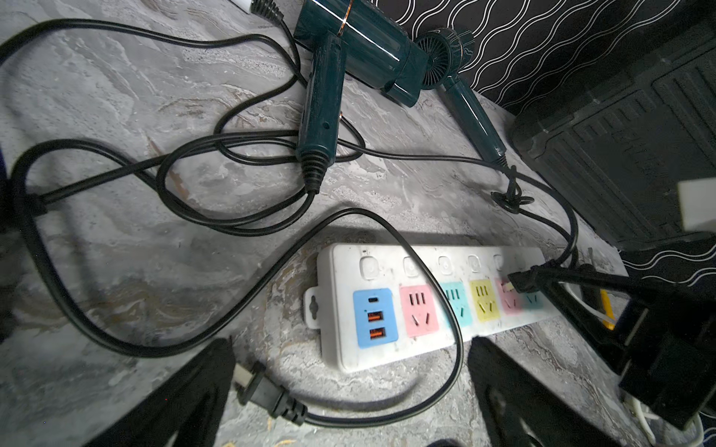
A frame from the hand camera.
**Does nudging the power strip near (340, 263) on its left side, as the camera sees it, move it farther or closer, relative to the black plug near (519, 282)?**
closer

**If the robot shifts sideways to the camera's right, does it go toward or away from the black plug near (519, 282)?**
toward

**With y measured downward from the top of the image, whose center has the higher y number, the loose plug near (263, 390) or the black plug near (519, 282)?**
the loose plug

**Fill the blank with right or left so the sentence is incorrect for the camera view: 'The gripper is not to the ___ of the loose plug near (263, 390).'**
right

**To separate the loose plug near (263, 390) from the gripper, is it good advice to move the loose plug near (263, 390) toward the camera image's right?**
no

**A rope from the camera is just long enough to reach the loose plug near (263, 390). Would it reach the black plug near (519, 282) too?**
no

